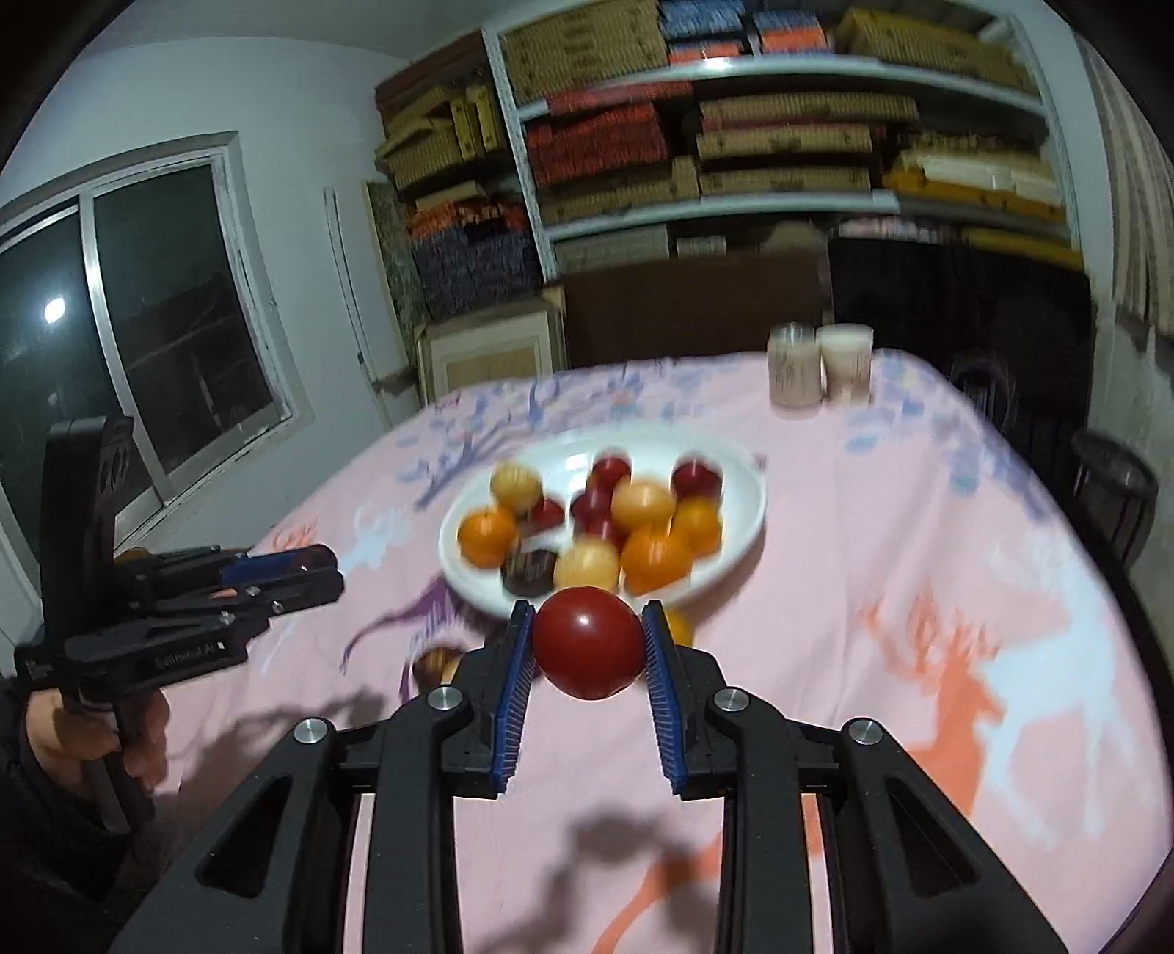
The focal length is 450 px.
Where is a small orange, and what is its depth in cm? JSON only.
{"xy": [486, 534], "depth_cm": 32.5}
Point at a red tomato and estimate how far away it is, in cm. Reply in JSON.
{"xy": [588, 641], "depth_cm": 10.5}
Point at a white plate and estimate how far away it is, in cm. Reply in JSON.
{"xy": [654, 448], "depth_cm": 43.5}
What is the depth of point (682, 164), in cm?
106.0
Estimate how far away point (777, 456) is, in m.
0.415
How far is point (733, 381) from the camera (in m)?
0.591
